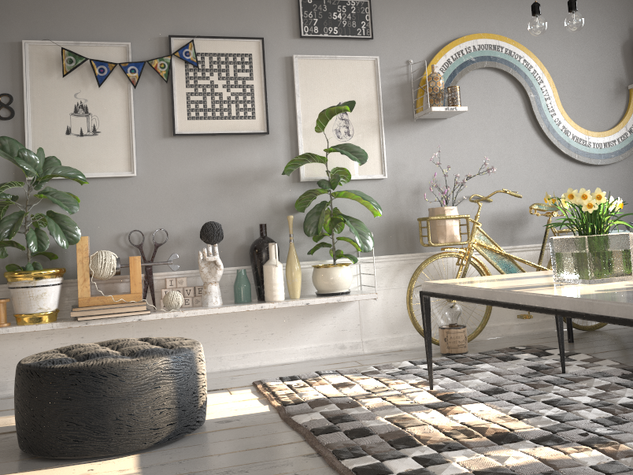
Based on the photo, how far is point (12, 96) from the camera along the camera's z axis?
12.8 feet

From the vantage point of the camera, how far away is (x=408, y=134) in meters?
4.55

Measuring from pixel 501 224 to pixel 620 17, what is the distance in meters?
1.88

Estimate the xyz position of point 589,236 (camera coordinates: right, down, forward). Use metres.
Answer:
(0.97, 0.00, 2.44)

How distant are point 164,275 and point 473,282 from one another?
6.33 ft

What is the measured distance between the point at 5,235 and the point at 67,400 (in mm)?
1284

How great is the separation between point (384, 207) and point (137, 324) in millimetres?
1673

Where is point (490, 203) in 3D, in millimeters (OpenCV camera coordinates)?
(1188, -230, 4702)

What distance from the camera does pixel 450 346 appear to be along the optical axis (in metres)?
4.08

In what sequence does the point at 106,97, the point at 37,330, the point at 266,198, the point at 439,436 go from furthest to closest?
the point at 266,198 → the point at 106,97 → the point at 37,330 → the point at 439,436

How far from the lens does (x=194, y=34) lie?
13.7 feet

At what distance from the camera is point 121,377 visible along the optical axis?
2574mm

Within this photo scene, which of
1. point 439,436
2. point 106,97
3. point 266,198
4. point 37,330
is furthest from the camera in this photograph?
point 266,198

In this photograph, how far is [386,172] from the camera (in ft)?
14.7

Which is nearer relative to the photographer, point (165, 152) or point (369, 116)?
point (165, 152)

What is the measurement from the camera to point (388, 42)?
452cm

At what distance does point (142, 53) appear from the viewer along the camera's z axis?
4.10 metres

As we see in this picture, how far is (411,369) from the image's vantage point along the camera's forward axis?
371cm

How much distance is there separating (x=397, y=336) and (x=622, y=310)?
2.65 m

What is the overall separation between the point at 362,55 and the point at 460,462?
2.97 meters

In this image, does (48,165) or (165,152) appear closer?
(48,165)

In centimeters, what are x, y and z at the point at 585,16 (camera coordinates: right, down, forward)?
(197, -162, 494)

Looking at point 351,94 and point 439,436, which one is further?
point 351,94
